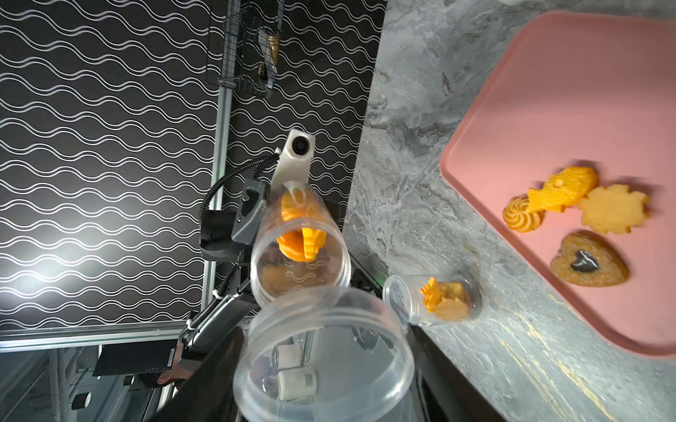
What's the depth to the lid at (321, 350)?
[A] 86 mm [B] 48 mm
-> A
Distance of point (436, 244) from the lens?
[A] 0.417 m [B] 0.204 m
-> A
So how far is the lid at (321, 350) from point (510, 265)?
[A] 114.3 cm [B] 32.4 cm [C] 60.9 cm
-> B
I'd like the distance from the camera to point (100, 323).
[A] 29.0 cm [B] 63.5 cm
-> B
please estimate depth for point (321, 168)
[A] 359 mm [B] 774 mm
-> B
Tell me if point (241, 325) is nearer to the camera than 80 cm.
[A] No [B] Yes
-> B
